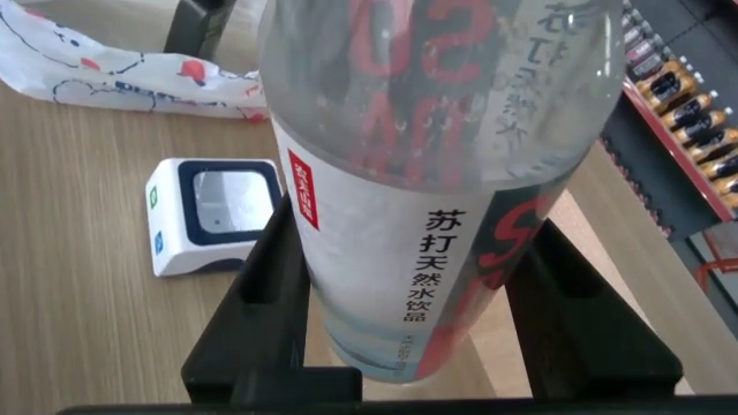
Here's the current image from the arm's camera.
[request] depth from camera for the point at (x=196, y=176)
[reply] Roughly 32.3 centimeters
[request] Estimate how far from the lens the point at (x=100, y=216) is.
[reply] Roughly 30.9 centimeters
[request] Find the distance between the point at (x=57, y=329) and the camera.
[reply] Roughly 25.7 centimeters
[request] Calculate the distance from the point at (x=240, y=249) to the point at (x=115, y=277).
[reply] Roughly 9.6 centimeters
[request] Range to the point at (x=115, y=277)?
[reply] Roughly 29.5 centimeters
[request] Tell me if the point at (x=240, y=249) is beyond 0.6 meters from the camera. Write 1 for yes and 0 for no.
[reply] 0
